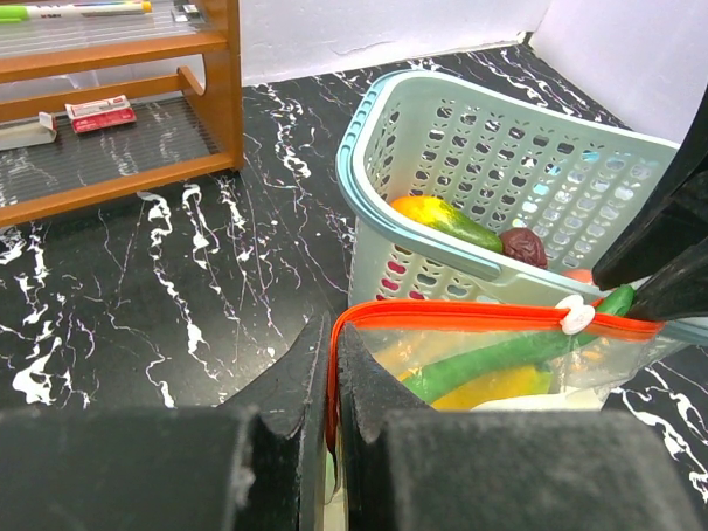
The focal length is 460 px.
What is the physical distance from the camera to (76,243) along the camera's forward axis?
0.432 meters

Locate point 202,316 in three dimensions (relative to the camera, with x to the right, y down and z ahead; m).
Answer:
(-0.136, 0.046, 0.407)

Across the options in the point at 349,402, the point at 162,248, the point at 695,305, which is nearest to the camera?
the point at 349,402

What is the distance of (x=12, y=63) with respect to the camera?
0.334 meters

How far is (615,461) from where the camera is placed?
31 mm

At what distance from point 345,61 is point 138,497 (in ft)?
2.478

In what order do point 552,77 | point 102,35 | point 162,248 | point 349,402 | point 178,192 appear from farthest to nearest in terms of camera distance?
point 552,77
point 178,192
point 162,248
point 102,35
point 349,402

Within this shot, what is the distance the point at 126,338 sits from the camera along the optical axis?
15.00 inches

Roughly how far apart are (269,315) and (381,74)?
0.469 meters

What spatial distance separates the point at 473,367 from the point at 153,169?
418 millimetres

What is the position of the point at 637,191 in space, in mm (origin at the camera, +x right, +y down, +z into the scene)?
(248, -65, 406)

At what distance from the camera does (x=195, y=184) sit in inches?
19.93

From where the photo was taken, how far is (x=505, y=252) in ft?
1.470

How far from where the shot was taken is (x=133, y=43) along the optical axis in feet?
1.228

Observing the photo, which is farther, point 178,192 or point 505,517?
point 178,192

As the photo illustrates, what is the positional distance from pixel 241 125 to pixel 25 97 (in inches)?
10.41

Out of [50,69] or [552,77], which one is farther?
[552,77]

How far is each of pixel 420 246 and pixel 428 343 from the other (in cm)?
11.1

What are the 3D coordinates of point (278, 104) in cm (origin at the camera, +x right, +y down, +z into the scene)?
(-10.3, -21.9, 62.5)

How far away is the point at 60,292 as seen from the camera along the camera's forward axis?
397 mm

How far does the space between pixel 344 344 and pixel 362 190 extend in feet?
0.582

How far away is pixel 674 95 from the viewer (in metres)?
0.710

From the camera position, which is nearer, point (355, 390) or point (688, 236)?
point (355, 390)
